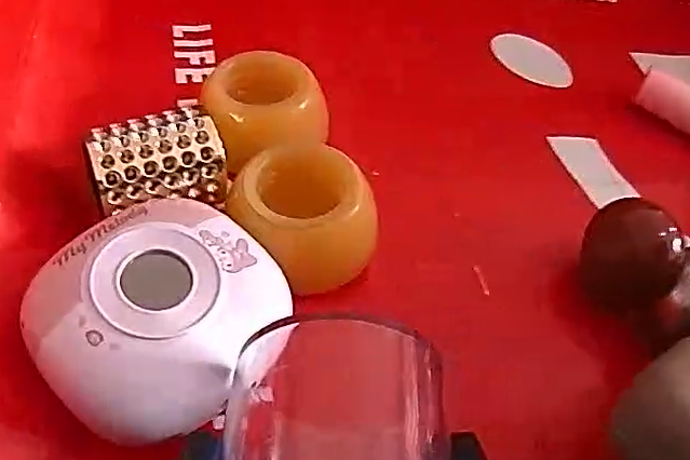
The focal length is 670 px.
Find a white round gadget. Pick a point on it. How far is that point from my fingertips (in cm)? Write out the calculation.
Where the fingertips would meet: at (327, 458), depth: about 13.1 cm
White round gadget: at (138, 318), depth: about 11.7 cm
Forward = object depth - fingertip depth = 11.7 - 13.1 = -1.4 cm
Right of the fingertips: about -3.4 cm
Down from the fingertips: about -2.9 cm
Distance = sqrt(forward^2 + right^2 + down^2) = sqrt((-1.4)^2 + (-3.4)^2 + (-2.9)^2) = 4.7 cm
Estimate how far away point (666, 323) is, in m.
0.14
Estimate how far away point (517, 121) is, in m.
0.20
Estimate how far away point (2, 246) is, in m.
0.13
